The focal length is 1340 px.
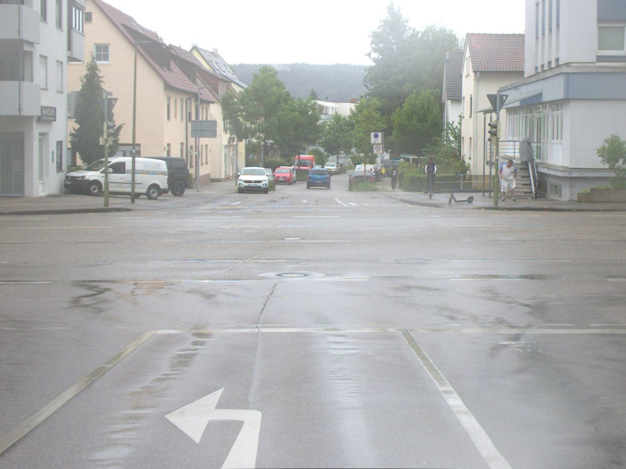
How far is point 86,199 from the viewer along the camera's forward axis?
161 feet

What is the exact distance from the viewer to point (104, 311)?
18736 mm

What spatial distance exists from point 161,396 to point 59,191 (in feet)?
151

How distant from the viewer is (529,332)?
51.0 feet

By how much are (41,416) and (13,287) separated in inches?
562

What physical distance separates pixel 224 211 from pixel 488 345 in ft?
92.1

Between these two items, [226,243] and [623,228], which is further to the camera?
[623,228]

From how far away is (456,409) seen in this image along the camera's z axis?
9.71 metres

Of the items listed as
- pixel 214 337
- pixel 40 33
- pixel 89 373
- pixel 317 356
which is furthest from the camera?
pixel 40 33

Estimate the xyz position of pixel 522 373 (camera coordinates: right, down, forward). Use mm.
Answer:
(1845, 1213, 11775)

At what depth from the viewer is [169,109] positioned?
7853 cm

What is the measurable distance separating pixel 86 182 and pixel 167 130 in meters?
19.9

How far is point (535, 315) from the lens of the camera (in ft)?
56.9

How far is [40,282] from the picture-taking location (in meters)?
24.5

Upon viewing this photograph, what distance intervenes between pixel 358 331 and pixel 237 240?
16.7m

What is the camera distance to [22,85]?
160 ft

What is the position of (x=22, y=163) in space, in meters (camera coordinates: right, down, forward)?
(-11.35, -2.74, 52.61)

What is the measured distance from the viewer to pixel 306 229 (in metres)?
35.4

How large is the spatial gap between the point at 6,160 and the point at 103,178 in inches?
273

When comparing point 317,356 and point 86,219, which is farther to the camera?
point 86,219

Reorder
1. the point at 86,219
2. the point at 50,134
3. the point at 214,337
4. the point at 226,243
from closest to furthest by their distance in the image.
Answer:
the point at 214,337 → the point at 226,243 → the point at 86,219 → the point at 50,134

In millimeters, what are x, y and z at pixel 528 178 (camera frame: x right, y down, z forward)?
(8371, -2181, 51976)

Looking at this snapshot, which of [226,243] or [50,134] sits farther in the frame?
[50,134]
